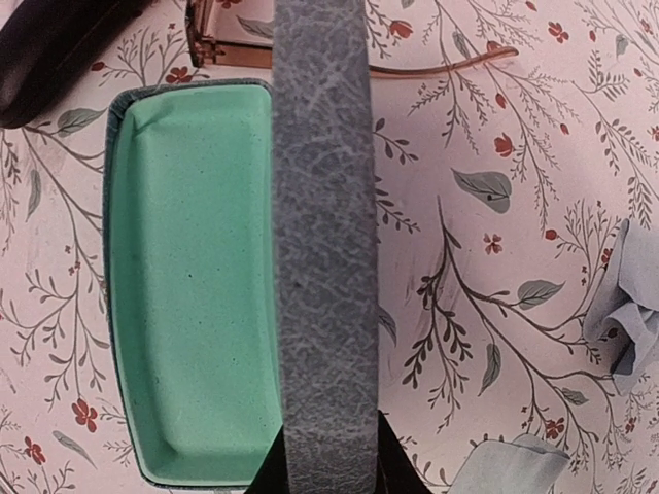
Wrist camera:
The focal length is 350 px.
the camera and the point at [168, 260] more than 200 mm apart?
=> no
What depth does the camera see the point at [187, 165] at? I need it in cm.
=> 12.8 cm
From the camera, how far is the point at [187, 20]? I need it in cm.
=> 13.8 cm
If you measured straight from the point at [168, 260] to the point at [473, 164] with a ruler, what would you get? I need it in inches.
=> 5.5 in
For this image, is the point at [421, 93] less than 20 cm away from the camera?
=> yes
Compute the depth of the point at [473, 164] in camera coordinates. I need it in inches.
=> 6.1 in
